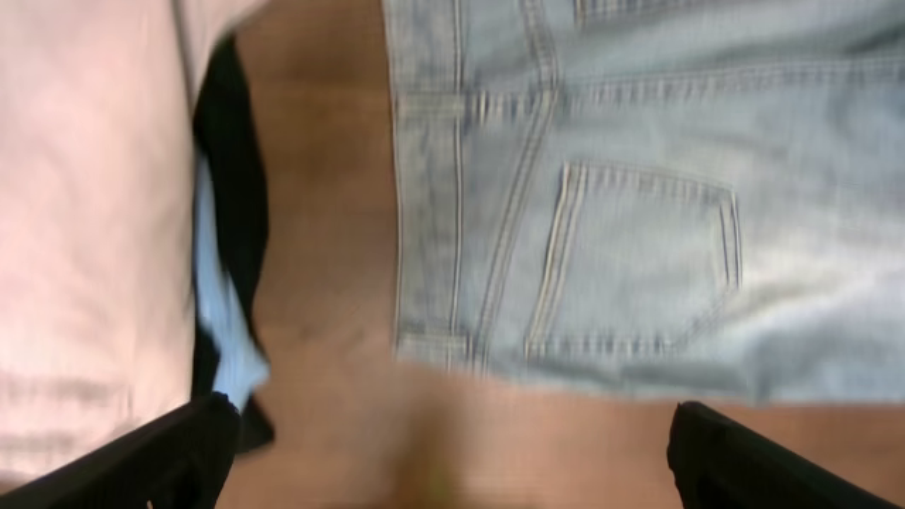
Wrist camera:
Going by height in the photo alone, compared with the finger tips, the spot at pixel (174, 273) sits higher.
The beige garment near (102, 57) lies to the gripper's left.
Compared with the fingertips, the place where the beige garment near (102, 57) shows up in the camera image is higher.
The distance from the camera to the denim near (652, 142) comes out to 0.270 meters.
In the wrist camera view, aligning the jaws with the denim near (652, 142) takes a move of 0.118 meters right and 0.013 meters up.
